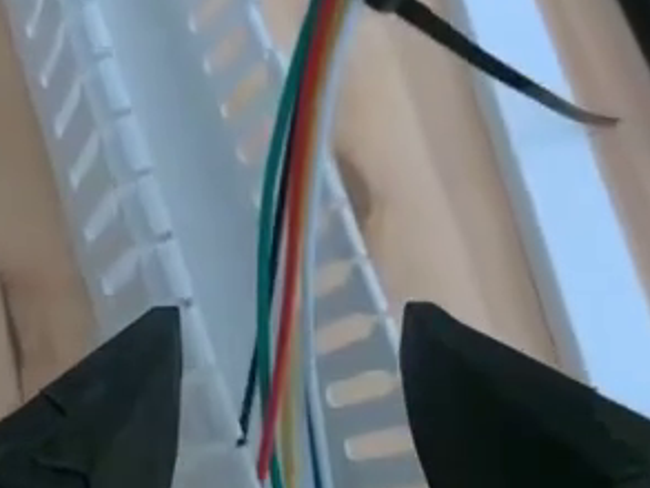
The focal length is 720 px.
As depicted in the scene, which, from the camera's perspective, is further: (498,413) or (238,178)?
(238,178)

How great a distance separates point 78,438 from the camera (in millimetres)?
62

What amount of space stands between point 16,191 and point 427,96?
165mm

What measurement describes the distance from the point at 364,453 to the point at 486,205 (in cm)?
11.9

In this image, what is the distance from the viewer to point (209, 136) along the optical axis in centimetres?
21.2

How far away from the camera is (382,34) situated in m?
0.280

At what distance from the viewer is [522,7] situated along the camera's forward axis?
329 millimetres

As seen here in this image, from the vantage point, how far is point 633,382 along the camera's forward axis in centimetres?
28.1

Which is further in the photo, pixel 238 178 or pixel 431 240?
pixel 431 240

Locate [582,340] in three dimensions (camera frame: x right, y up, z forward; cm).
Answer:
(9.0, -3.4, 27.3)

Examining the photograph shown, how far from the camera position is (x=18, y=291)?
166 mm

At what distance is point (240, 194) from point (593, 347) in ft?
0.478

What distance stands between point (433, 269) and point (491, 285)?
0.027 meters

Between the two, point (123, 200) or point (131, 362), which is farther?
point (123, 200)

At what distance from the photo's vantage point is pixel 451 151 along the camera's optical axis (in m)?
0.278

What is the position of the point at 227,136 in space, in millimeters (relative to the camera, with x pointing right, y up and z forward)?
(-30, 33, 214)

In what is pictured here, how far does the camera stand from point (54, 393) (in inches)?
2.76

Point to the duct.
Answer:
(89, 47)
